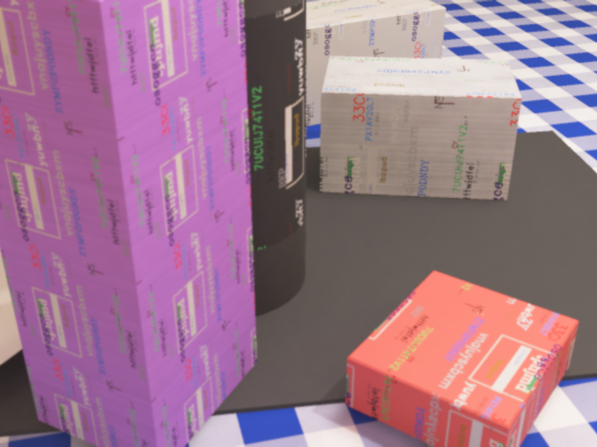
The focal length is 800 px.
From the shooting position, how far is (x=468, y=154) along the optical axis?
503 millimetres

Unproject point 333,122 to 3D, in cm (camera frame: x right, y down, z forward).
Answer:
(2.2, -6.3, 50.1)

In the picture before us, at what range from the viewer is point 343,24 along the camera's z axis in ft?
1.96

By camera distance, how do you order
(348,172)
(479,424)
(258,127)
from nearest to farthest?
(479,424) → (258,127) → (348,172)

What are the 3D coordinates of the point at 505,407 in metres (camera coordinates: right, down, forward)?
(0.081, 0.072, 0.315)

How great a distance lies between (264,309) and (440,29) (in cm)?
32.8

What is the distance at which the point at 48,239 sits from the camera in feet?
0.93

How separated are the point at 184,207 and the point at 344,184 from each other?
9.63 inches

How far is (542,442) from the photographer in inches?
13.42

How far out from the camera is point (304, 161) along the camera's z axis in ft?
1.31

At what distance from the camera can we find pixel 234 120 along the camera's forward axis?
30.7 cm

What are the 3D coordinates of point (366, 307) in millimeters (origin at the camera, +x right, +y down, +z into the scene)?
(35, 44, 419)

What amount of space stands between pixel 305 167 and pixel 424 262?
98mm

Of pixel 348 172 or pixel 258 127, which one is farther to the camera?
pixel 348 172

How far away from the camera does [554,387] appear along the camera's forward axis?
1.188ft

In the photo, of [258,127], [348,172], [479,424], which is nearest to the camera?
[479,424]

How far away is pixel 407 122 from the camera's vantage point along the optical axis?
1.628 ft

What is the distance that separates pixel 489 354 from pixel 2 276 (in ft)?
0.85

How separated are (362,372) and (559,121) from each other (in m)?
0.37

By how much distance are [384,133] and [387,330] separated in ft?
0.59

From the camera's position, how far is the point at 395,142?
1.652ft
